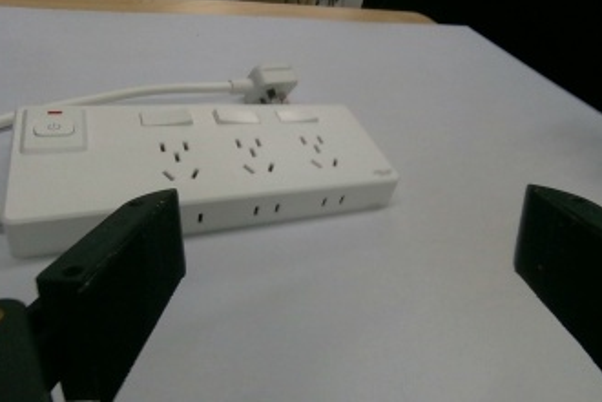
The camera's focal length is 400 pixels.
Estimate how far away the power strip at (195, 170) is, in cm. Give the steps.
Real size ≈ 20.9 cm
Endpoints: (9, 183), (384, 158)
Apparent size = √((384 - 9)² + (183 - 158)²) = 376 px
Distance from the camera = focal length × real size / apparent size = 400 × 20.9 / 376 = 22.2 cm
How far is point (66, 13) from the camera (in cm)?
34.8
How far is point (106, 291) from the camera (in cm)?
6.8
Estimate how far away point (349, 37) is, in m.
0.48
